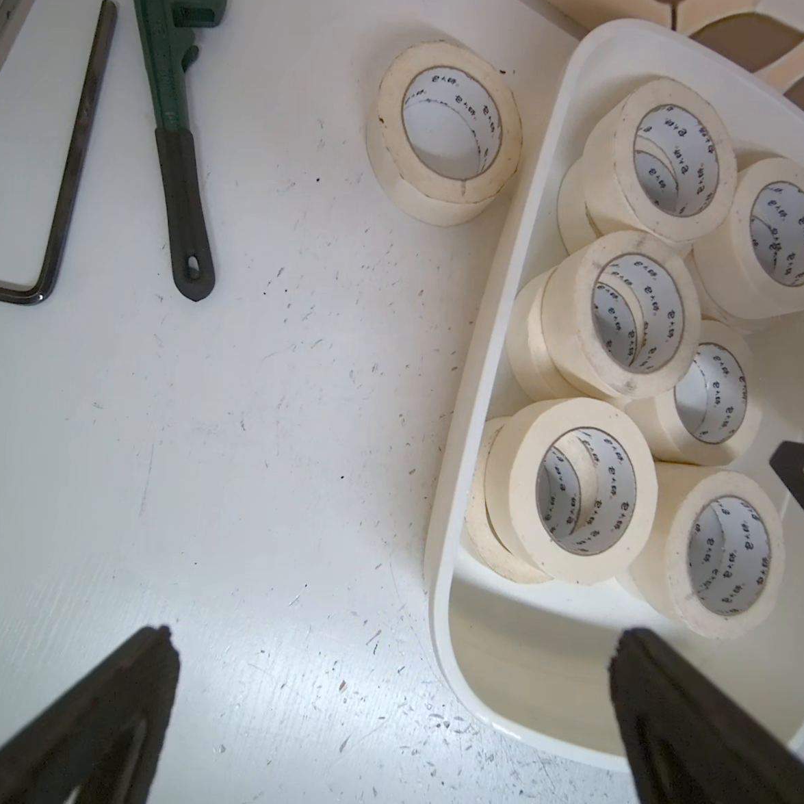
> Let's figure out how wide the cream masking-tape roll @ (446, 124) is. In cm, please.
11.2
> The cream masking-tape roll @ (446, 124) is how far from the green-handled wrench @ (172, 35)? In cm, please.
20.4
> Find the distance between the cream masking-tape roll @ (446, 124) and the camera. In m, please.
0.377
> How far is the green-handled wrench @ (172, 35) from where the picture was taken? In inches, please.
12.0
